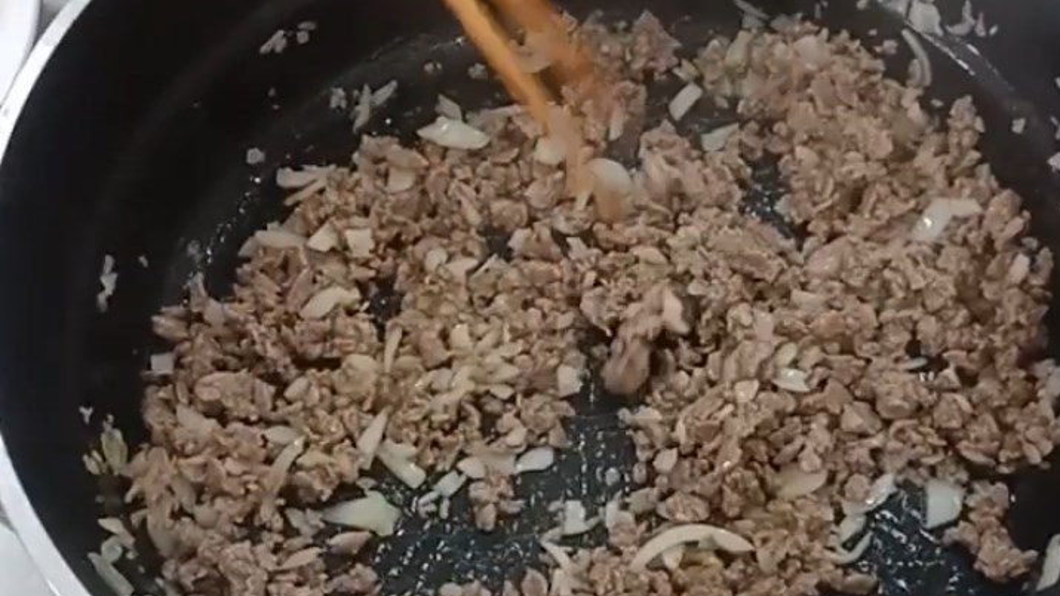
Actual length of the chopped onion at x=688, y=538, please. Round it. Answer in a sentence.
The object referred to as the chopped onion at x=688, y=538 is roughly 3 centimetres long.
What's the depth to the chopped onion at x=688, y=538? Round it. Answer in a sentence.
Measured from the camera, the chopped onion at x=688, y=538 is 55 centimetres away.
